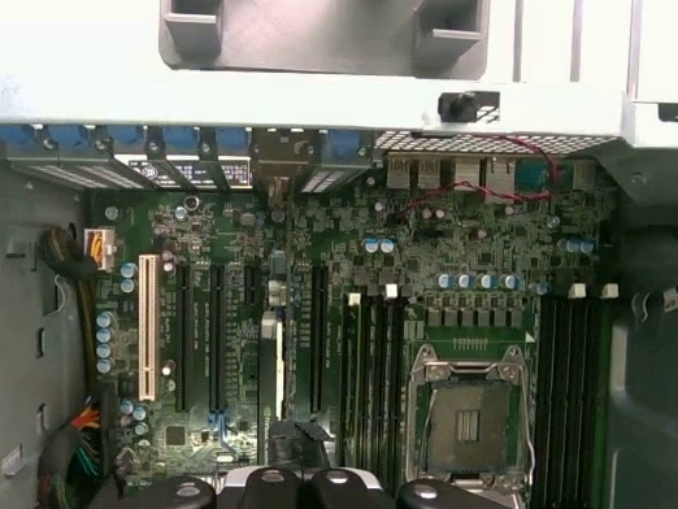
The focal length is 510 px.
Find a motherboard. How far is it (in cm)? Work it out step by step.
Pixel: (369, 310)
Endpoints: (97, 319), (544, 328)
Size in the image = sqrt((544 - 97)^2 + (328 - 319)^2) = 447 px
True size: about 27.4 cm
Depth = focal length * true size / size in the image = 510 * 27.4 / 447 = 31.3 cm
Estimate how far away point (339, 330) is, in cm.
31.3
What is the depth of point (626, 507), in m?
0.31
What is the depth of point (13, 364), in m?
0.22
